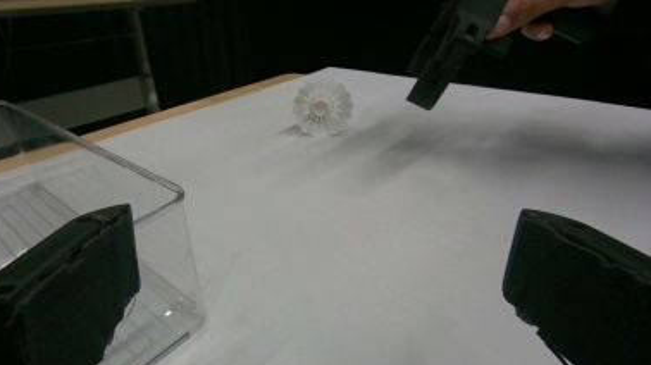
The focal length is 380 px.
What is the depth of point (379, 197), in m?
0.30
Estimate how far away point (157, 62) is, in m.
1.94
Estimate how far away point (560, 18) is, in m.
0.31
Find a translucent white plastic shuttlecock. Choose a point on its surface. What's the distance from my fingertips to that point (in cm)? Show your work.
Where the fingertips would meet: pixel (317, 231), depth ~ 11.4 cm
Translucent white plastic shuttlecock: pixel (322, 102), depth ~ 41.7 cm
Ahead = object depth - fingertip depth = 41.7 - 11.4 = 30.3 cm
Right of the fingertips ~ 3.1 cm
Down from the fingertips ~ -12.4 cm
Total distance = sqrt(ahead**2 + right**2 + down**2) = sqrt(30.3**2 + 3.1**2 + (-12.4)**2) = 32.9 cm
